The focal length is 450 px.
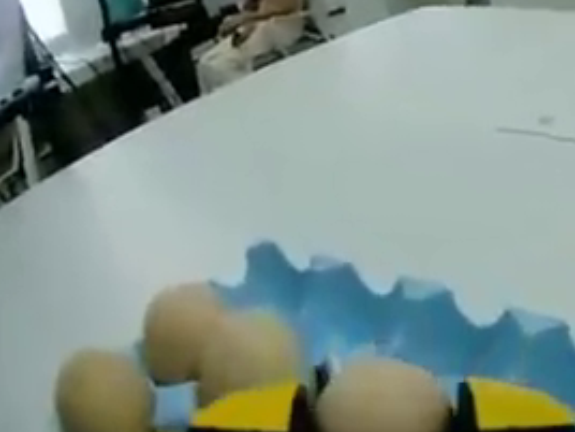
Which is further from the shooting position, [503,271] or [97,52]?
[97,52]

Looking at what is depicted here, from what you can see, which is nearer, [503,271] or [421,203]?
[503,271]

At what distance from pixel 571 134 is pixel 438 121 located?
0.122 meters

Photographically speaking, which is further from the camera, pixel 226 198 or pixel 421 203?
pixel 226 198

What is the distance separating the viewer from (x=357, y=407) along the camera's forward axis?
0.102 m

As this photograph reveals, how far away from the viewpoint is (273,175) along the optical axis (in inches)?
14.73

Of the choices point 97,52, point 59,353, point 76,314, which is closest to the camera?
point 59,353

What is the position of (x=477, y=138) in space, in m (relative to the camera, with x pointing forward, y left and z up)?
(0.338, -0.153, 0.062)

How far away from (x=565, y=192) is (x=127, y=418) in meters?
0.270

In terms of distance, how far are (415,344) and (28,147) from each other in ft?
6.203

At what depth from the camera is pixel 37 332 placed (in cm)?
27.0

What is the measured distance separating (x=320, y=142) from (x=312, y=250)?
0.525 feet

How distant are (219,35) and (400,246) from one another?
7.121 ft

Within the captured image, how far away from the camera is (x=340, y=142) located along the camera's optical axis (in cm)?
39.6

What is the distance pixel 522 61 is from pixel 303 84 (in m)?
0.287

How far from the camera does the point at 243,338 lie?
5.74 inches

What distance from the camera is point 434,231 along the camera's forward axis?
0.255 meters

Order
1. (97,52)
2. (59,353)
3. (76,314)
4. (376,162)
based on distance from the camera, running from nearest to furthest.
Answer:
(59,353) → (76,314) → (376,162) → (97,52)

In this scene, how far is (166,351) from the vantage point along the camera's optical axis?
169 mm

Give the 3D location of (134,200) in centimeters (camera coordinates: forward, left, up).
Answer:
(40.4, 14.4, 1.1)

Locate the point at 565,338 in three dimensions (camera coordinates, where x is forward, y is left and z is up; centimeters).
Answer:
(13.3, -9.5, -4.6)

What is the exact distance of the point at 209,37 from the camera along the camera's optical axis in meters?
2.216

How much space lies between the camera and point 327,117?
45.6 centimetres
